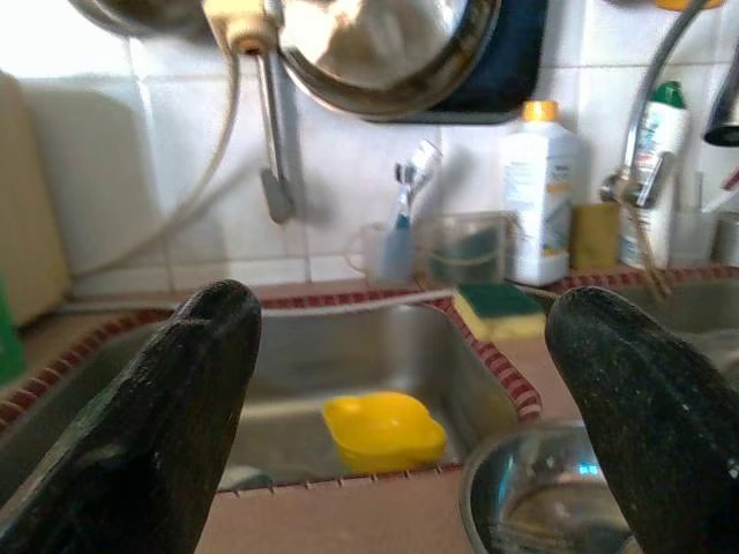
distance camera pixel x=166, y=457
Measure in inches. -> 2.4
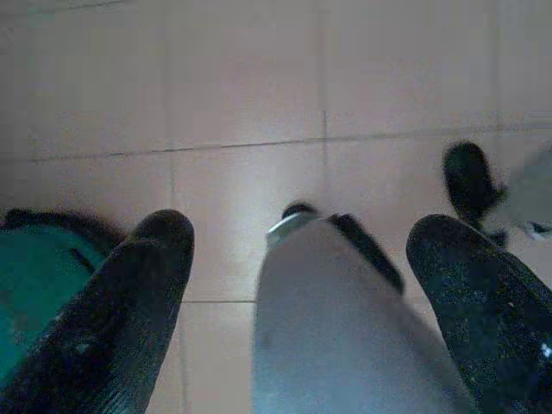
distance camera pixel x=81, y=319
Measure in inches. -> 2.3
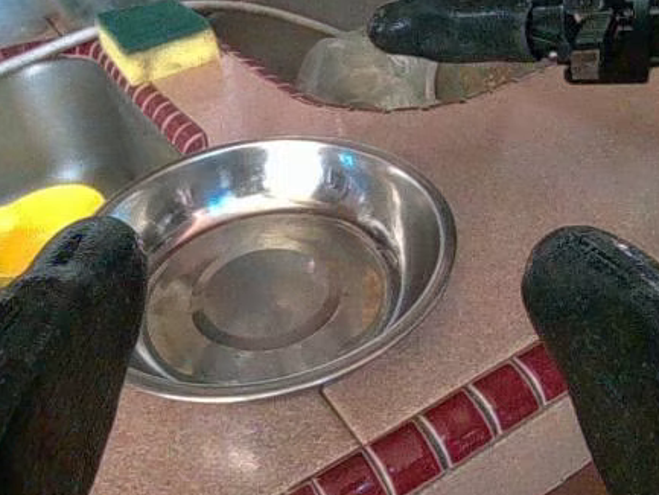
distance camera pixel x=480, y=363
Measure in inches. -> 8.2
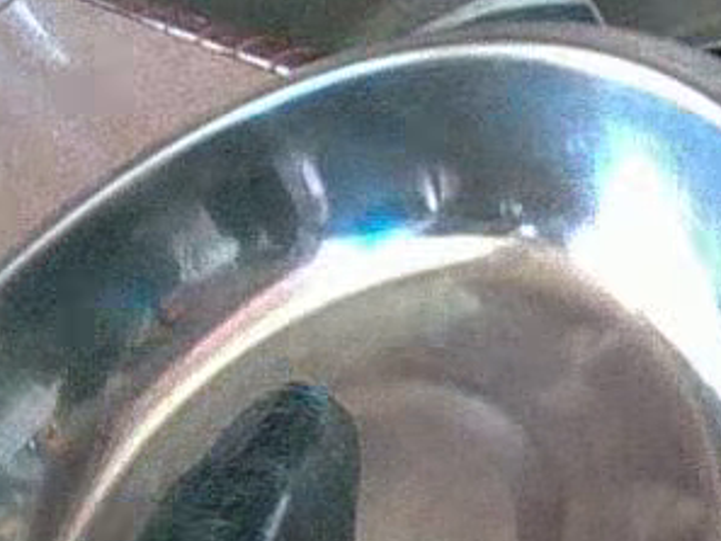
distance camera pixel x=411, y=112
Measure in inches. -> 6.0
